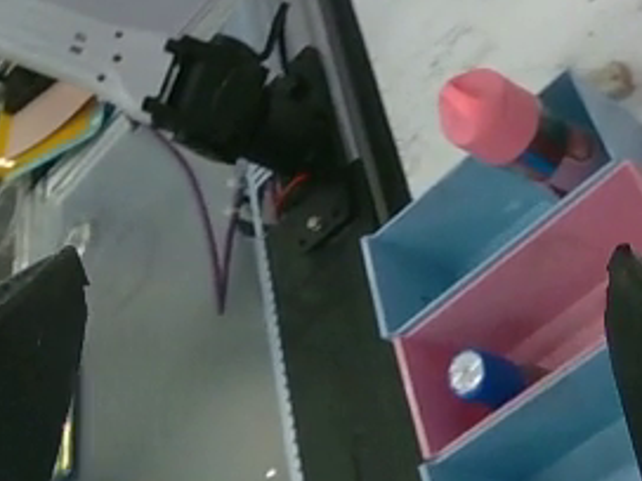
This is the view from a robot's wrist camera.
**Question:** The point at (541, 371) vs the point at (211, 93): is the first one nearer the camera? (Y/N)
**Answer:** Y.

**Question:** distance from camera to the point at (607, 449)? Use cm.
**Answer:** 48.0 centimetres.

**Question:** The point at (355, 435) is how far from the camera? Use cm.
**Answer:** 63.1 centimetres.

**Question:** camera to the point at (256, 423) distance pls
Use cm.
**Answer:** 72.2 centimetres.

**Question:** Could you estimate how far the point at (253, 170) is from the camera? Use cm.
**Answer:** 83.6 centimetres.

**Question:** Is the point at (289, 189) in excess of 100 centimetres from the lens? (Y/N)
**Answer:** N.

